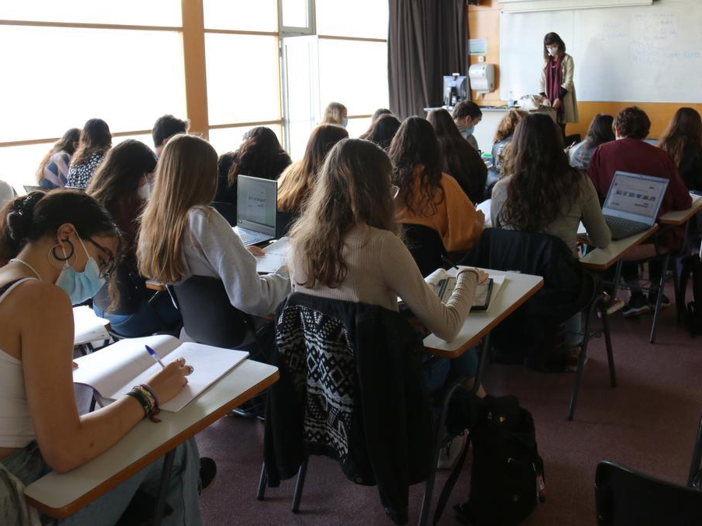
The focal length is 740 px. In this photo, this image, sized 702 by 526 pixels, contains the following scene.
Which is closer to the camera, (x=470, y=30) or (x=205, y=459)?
(x=205, y=459)

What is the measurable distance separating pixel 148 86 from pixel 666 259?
4.75m

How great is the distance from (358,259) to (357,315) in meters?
0.16

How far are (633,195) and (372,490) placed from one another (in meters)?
1.99

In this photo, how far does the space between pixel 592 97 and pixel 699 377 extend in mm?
5647

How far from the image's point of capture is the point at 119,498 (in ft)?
5.51

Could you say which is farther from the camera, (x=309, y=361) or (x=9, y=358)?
(x=309, y=361)

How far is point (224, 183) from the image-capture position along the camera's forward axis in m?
4.22

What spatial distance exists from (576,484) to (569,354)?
3.73ft

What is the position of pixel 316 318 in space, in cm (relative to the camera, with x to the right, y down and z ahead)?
(-10, 15, 204)

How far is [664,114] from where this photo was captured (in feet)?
25.9

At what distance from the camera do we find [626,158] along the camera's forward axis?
4016 millimetres

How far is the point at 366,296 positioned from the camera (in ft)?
6.63

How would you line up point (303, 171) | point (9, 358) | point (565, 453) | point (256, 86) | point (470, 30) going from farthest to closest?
point (470, 30) > point (256, 86) > point (303, 171) > point (565, 453) > point (9, 358)

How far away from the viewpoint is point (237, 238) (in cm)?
259

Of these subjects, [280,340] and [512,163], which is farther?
[512,163]

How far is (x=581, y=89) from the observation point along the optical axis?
27.7 ft

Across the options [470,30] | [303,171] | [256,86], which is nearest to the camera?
[303,171]

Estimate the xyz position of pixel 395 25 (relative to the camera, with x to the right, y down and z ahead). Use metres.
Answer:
(0.53, -2.80, 8.67)

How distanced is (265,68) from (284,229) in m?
4.51

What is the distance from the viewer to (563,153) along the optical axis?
3.06 metres

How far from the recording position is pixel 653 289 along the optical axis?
3.99 meters

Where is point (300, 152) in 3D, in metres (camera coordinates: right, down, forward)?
(-0.56, -1.23, 8.20)
